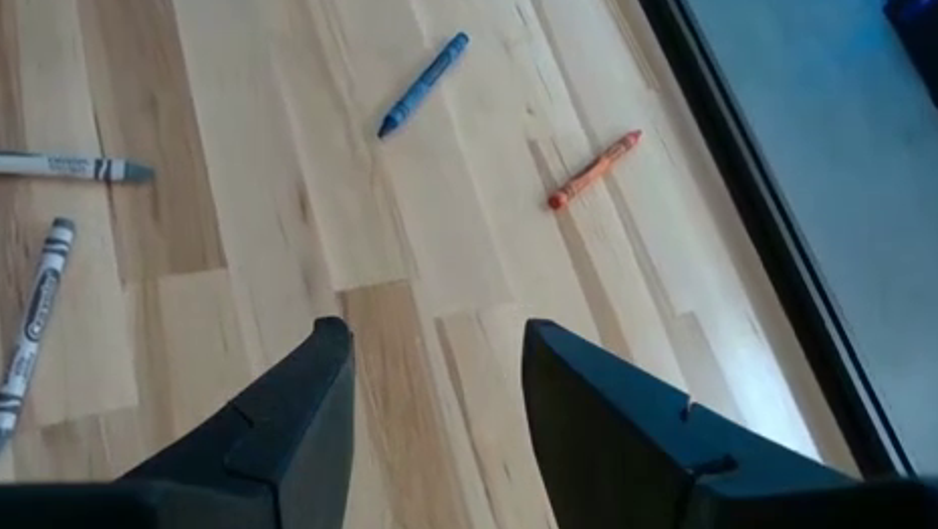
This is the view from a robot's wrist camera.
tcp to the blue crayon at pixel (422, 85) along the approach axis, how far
About 10.4 in, forward only.
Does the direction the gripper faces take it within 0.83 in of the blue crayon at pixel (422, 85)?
yes
